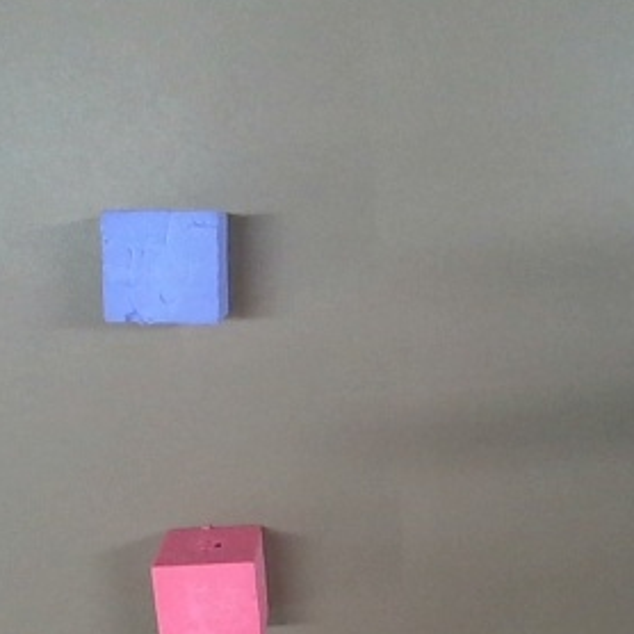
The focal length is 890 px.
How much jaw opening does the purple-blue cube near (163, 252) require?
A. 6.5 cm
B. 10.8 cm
A
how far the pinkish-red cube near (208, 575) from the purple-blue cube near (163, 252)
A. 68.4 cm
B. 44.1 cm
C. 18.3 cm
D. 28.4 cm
C
